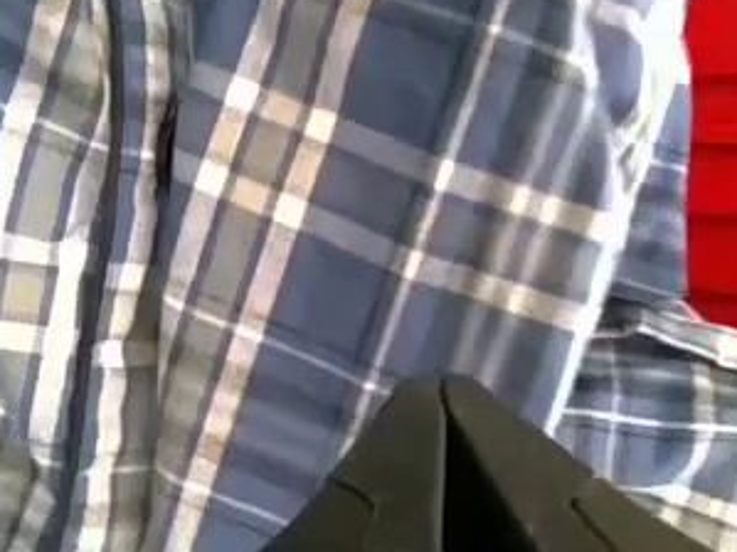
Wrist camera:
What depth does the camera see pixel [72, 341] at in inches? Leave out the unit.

6.8

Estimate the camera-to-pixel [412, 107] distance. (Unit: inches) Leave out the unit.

6.6

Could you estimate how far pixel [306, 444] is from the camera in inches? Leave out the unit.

6.8

